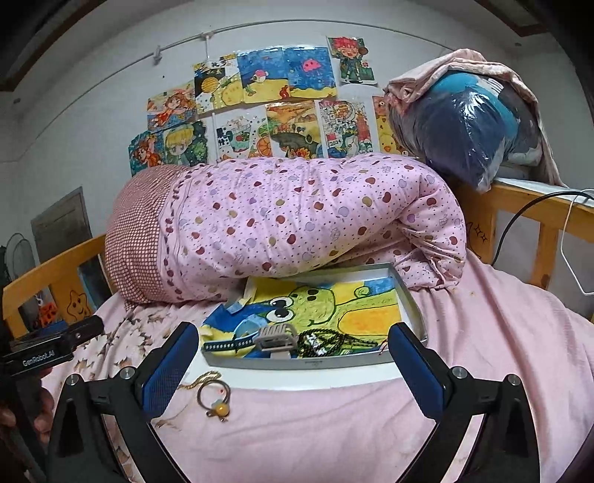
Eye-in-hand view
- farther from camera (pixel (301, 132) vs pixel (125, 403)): pixel (301, 132)
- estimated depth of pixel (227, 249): 43.0 cm
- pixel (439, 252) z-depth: 39.1 cm
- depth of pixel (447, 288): 37.9 cm
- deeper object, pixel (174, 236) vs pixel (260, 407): pixel (174, 236)
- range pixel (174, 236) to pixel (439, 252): 56.3 cm
